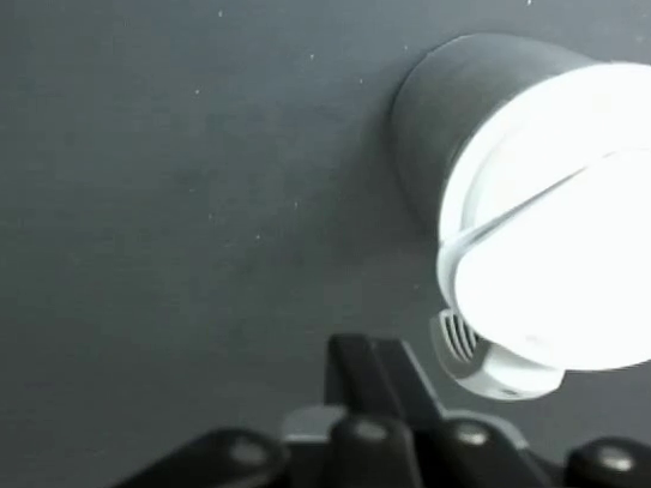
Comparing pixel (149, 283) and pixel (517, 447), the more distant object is pixel (149, 283).
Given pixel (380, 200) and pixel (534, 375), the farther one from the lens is pixel (380, 200).
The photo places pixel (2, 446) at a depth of 54.5 centimetres.
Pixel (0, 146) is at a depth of 49.4 centimetres.
